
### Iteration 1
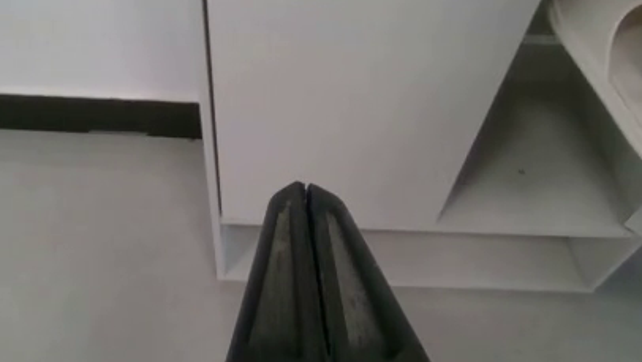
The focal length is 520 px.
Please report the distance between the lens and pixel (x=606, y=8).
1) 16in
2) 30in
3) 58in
1

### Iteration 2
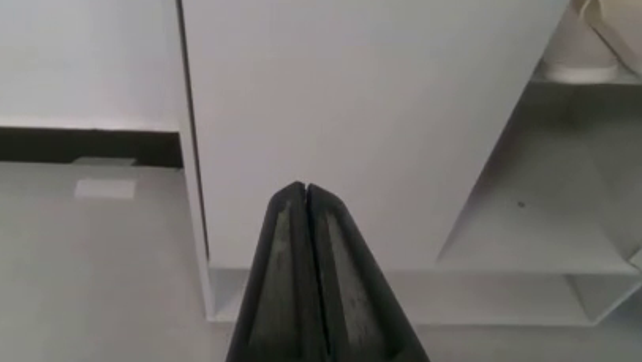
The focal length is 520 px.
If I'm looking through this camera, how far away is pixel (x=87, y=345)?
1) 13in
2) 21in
2
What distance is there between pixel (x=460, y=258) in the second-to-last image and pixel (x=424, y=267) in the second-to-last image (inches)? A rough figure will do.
2in.
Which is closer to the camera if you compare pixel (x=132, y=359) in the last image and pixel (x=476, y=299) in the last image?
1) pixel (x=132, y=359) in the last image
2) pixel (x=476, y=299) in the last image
1
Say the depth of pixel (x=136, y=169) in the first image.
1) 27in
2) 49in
1
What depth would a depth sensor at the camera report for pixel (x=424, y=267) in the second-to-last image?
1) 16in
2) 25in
2
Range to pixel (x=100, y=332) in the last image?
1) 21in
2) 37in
1
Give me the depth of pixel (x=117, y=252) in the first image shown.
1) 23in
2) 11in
1
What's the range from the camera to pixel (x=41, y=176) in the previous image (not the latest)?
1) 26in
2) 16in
1
